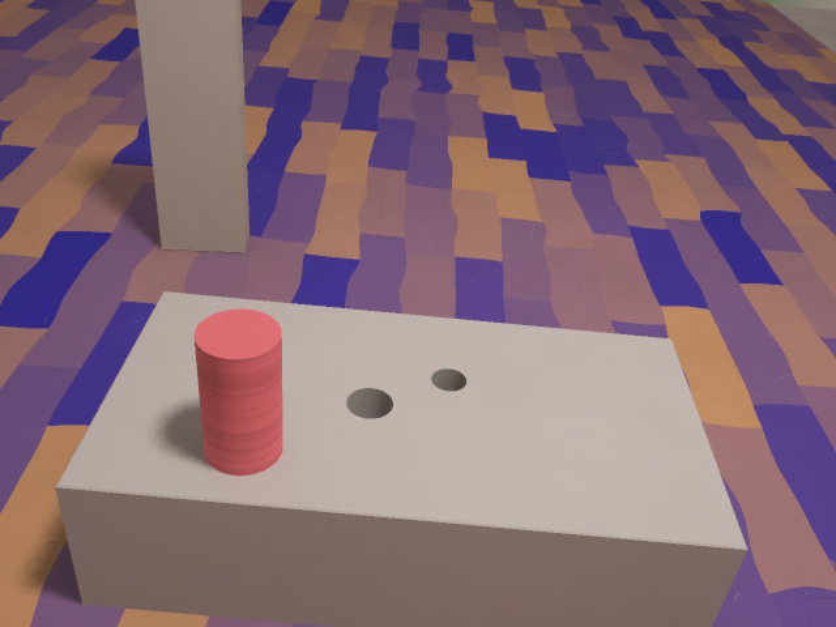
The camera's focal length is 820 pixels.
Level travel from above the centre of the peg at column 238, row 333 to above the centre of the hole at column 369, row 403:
43 millimeters
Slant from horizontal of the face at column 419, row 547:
90 deg
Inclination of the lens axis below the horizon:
34 deg
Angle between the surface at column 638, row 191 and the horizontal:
0 deg
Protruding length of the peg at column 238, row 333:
42 millimeters
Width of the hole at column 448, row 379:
12 millimeters
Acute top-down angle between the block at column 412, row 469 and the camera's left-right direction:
2 deg
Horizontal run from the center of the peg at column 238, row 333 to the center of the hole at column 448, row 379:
73 millimeters
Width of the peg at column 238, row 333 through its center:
23 millimeters
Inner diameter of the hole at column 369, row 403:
15 millimeters
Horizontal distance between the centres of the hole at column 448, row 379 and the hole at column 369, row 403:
30 millimeters
